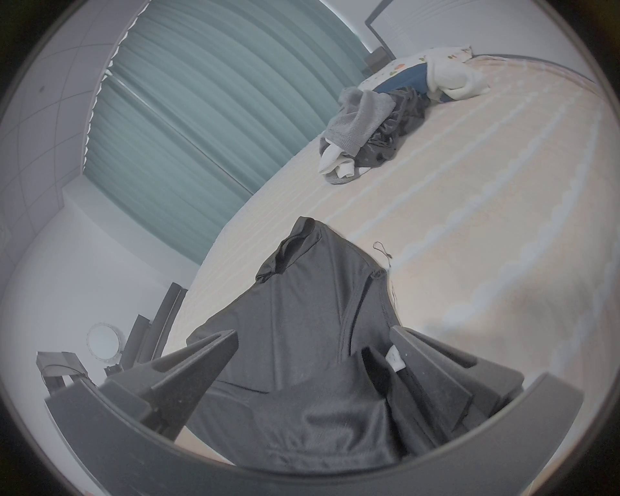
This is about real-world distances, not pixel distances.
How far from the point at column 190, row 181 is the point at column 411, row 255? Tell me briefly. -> 2063 mm or so.
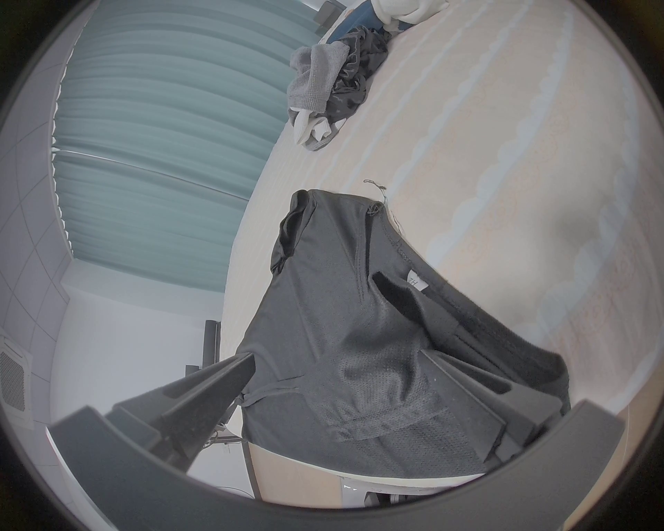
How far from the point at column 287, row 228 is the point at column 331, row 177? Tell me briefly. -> 109 mm or so.
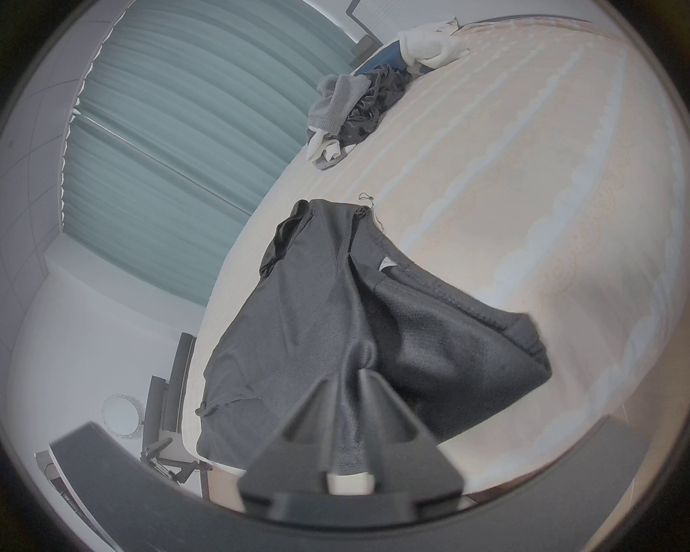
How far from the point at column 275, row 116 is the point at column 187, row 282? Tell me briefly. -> 2082 mm or so.
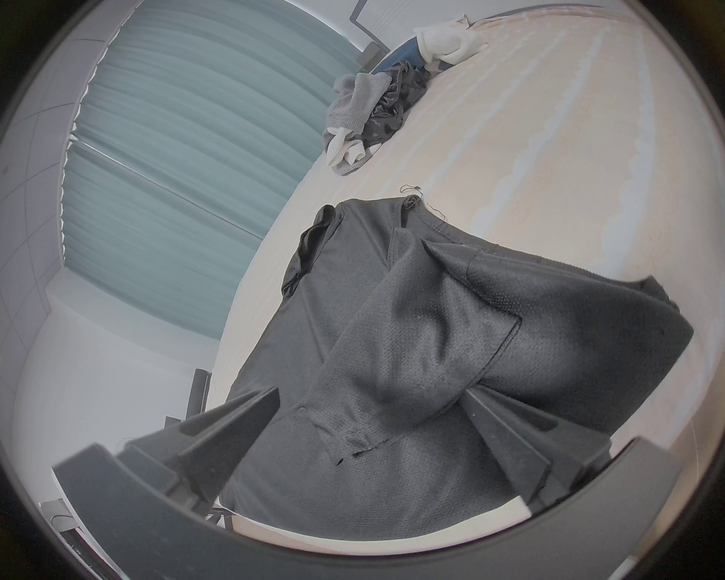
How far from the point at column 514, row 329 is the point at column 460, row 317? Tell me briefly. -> 27 mm or so.
